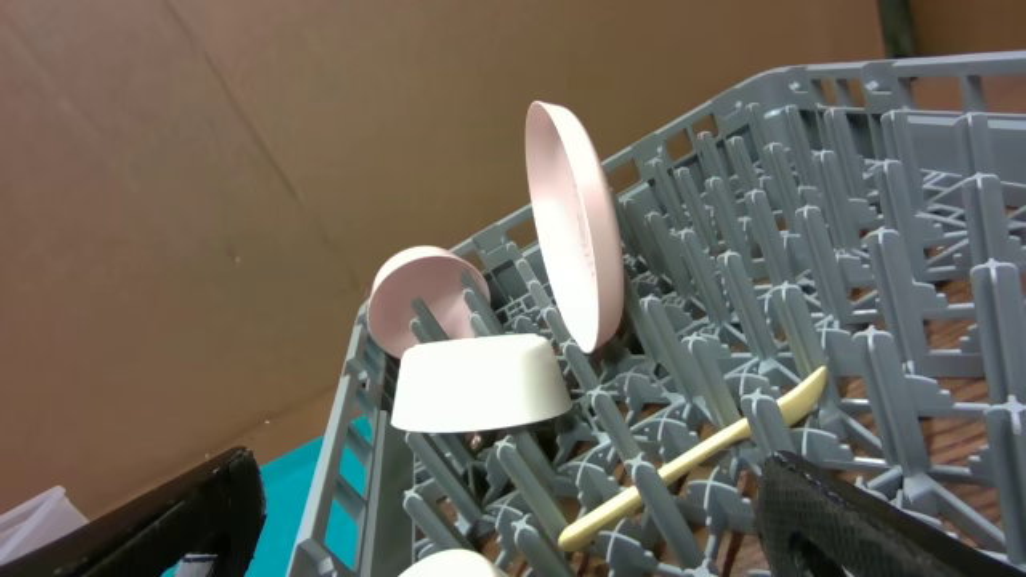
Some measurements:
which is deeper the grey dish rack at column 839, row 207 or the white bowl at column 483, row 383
grey dish rack
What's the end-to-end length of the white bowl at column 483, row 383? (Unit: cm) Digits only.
10.3
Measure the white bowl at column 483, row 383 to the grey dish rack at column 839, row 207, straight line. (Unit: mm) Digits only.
290
